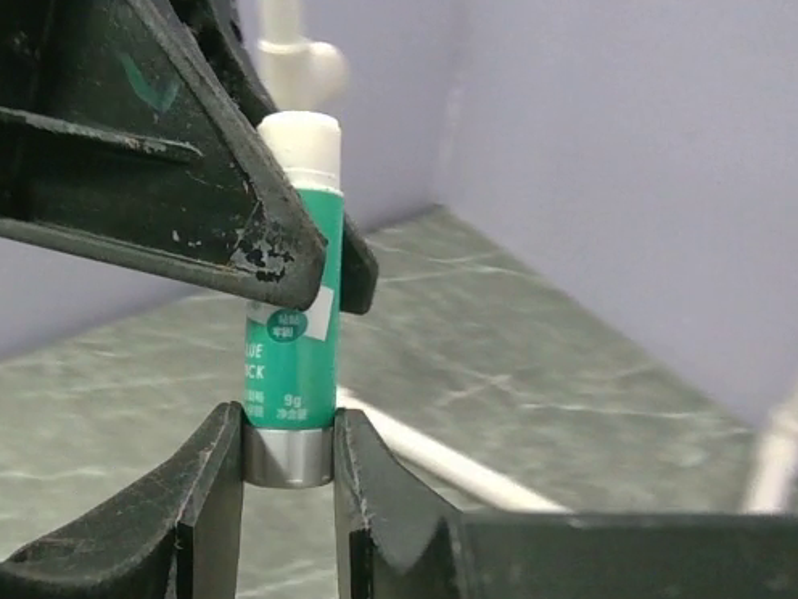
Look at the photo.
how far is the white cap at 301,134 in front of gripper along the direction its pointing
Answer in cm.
Around 3.7cm forward.
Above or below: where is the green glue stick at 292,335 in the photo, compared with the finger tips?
In the photo, the green glue stick at 292,335 is above the finger tips.
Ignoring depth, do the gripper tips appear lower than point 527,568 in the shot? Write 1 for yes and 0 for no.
0.
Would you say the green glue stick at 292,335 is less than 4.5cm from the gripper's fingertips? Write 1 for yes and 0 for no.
1
